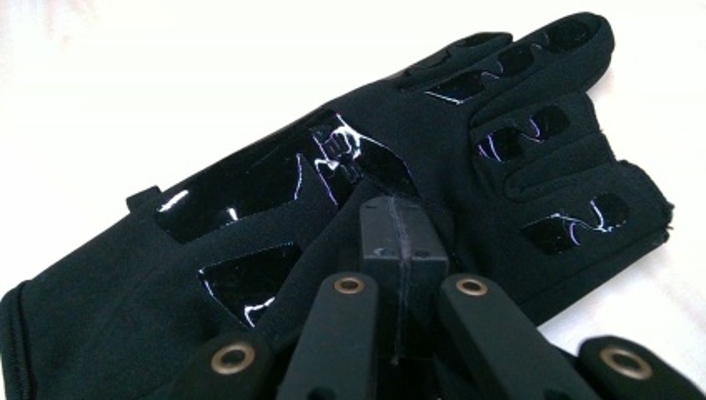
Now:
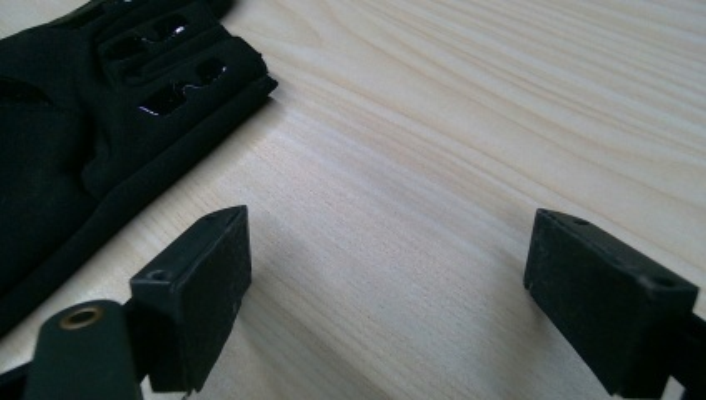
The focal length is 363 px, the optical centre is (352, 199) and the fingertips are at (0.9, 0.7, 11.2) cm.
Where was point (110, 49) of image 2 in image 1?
[488, 139]
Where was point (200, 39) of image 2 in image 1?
[582, 147]
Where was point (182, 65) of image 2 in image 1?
[570, 188]
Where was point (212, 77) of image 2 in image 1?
[611, 223]
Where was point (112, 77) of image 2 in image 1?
[486, 178]
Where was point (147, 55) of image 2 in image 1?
[525, 158]
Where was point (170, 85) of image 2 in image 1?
[559, 217]
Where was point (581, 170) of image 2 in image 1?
out of view
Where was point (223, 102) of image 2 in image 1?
[612, 255]
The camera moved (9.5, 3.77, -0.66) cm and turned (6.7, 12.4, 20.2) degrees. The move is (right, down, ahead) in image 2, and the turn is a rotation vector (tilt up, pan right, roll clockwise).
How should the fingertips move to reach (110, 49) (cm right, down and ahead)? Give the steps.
Same point in image 1: (488, 139)
Lens distortion: small
With the camera's turn undone = (488, 139) rotated by (-6.7, -12.4, -20.2) degrees = (384, 156)
Shift in x = 384 − 110 = 274 px
Pixels from centre = 384 − 352 = 32 px
Depth = (focal length × move right − pixels from centre × move ahead) ÷ shift = (363 × 9.5 − 32 × (-0.66)) ÷ 274 = (3448.5 − (-21.12)) ÷ 274 = 3469.62 ÷ 274 = 12.7 cm
Right of the camera = (x − centre x) × depth ÷ focal length = (110 − 352) × 12.7 ÷ 363 = -8.5 cm
Down from the camera = (y − centre y) × depth ÷ focal length = (49 − 199) × 12.7 ÷ 363 = -5.2 cm
From the fingertips = (right, down, depth) − fingertips = (-8.5, -5.2, 12.7) − (0.9, 0.7, 11.2) = (-9.4, -5.9, 1.5) cm
Would the fingertips close on that exact spot? no
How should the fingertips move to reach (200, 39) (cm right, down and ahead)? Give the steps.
Same point in image 1: (582, 147)
Lens distortion: small
With the camera's turn undone = (582, 147) rotated by (-6.7, -12.4, -20.2) degrees = (462, 137)
Shift in x = 462 − 200 = 262 px
Pixels from centre = 462 − 352 = 110 px
Depth = (focal length × move right − pixels from centre × move ahead) ÷ shift = (363 × 9.5 − 110 × (-0.66)) ÷ 262 = (3448.5 − (-72.6)) ÷ 262 = 3521.1 ÷ 262 = 13.4 cm
Right of the camera = (x − centre x) × depth ÷ focal length = (200 − 352) × 13.4 ÷ 363 = -5.6 cm
Down from the camera = (y − centre y) × depth ÷ focal length = (39 − 199) × 13.4 ÷ 363 = -5.9 cm
From the fingertips = (right, down, depth) − fingertips = (-5.6, -5.9, 13.4) − (0.9, 0.7, 11.2) = (-6.5, -6.6, 2.2) cm
Would the fingertips close on that exact spot? no
